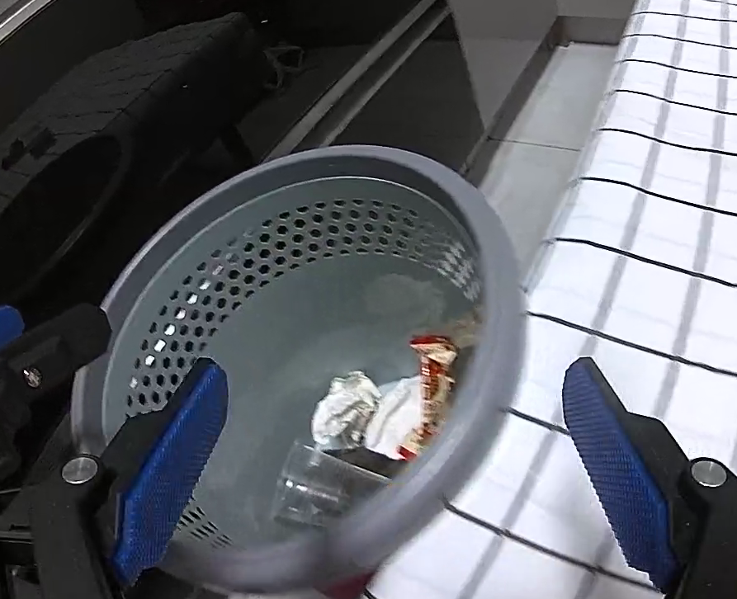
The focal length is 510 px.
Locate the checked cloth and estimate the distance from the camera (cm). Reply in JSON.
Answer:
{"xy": [723, 145], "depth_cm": 23.9}

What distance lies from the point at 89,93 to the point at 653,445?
398mm

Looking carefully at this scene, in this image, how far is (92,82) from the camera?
12.48 inches

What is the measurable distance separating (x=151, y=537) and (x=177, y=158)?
38.5 cm

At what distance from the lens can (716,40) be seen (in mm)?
293

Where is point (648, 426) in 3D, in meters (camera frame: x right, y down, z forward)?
(0.053, 0.026, 0.085)

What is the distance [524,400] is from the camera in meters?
0.202

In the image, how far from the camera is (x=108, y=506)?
0.231ft

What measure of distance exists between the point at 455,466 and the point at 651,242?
0.145 meters

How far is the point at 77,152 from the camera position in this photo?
0.329 meters

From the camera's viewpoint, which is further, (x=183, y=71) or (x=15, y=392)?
(x=183, y=71)

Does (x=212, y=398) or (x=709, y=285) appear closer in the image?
(x=212, y=398)

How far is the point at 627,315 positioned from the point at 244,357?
11.70 inches

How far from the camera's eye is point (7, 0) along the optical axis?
23.6 cm

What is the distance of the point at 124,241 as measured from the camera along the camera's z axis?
0.388m

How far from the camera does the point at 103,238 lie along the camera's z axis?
14.59 inches

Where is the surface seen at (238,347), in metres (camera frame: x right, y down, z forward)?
(-0.104, 0.040, 0.401)

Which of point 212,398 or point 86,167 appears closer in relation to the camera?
point 212,398
